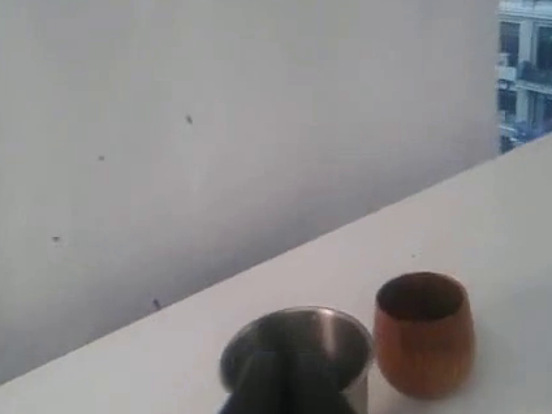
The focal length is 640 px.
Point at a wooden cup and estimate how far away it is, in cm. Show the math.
Position in the image: (425, 339)
Opposite edges: (418, 272), (429, 398)
Size in pixels = √((429 - 418)² + (398 - 272)²) = 126 px
Actual size ≈ 9.5 cm
Depth = focal length · actual size / size in pixels = 640 · 9.5 / 126 = 48.3 cm
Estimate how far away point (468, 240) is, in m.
0.70
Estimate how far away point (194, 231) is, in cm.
70.3
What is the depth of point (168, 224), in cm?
68.3
